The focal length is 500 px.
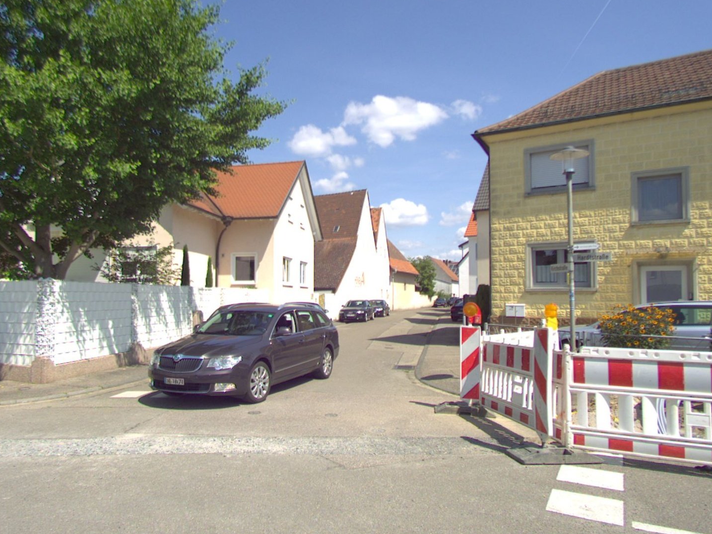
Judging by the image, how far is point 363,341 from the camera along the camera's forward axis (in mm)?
19181

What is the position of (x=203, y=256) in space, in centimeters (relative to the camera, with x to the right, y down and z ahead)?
(-666, -44, 2104)

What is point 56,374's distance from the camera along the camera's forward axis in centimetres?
903

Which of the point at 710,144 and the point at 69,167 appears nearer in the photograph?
the point at 69,167

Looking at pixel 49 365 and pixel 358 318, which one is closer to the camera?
pixel 49 365

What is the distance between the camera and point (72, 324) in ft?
31.7

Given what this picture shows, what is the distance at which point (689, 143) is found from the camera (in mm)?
14047

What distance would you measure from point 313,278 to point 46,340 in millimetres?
20544

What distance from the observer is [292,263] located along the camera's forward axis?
25.0 meters

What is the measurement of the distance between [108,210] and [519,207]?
1187cm

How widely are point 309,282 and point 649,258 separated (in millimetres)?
17615

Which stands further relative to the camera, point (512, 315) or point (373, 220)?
point (373, 220)

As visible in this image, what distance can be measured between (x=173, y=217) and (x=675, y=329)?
633 inches

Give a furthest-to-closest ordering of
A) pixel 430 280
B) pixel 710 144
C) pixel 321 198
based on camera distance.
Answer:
pixel 430 280
pixel 321 198
pixel 710 144

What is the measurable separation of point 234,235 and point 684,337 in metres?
17.3

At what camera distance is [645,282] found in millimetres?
14529

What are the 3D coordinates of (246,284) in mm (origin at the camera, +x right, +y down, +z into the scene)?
(-5007, 776, 22192)

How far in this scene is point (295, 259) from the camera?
83.6 feet

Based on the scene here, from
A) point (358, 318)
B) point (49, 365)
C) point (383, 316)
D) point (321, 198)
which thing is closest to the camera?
point (49, 365)

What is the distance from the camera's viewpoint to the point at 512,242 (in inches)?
628

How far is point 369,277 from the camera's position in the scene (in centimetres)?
4506

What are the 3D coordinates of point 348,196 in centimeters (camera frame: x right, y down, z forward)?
(-80, -623, 4512)

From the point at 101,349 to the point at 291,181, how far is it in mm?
15079
